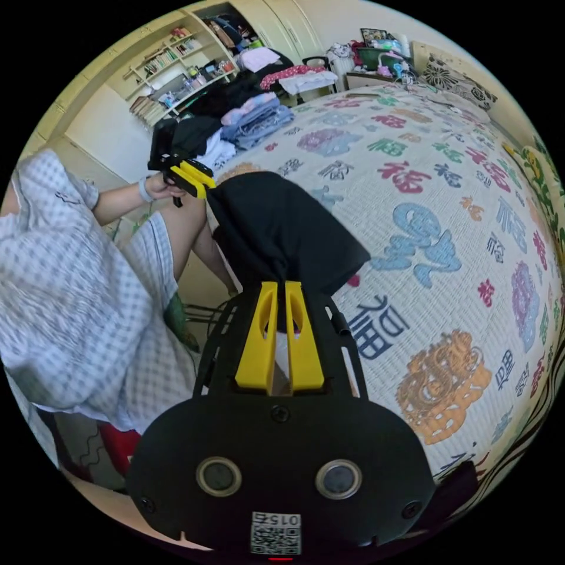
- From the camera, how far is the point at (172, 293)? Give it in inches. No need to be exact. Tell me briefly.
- 14in or so.
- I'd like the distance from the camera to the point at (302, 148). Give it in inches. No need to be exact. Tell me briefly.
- Around 14in.
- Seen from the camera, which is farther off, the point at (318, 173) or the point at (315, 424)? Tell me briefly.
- It's the point at (318, 173).
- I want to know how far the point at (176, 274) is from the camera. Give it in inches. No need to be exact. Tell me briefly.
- It's roughly 15in from the lens.
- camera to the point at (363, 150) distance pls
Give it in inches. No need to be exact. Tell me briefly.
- Roughly 11in from the viewpoint.
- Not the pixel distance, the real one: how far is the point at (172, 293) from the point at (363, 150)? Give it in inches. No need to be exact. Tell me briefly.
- About 23in, straight-line.
